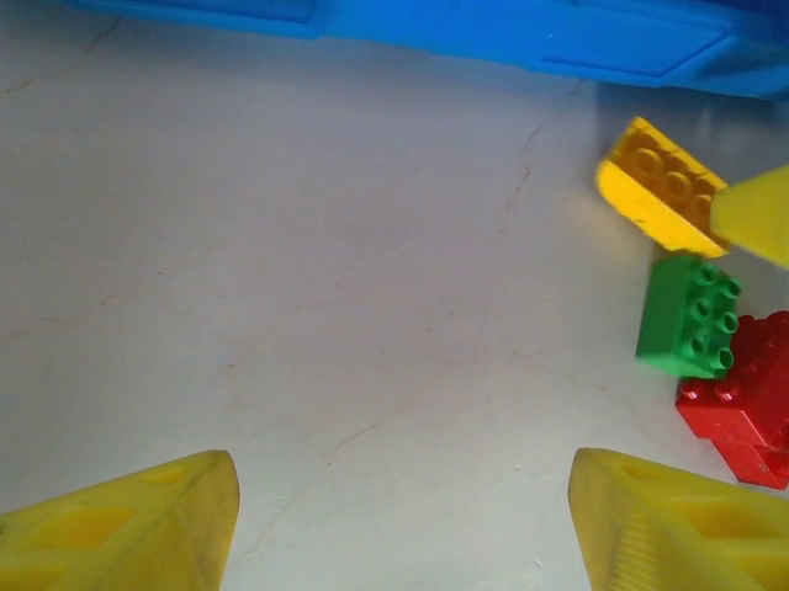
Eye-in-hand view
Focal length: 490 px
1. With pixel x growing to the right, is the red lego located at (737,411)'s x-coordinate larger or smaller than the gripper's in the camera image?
larger
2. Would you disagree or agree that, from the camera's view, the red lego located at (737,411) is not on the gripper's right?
disagree
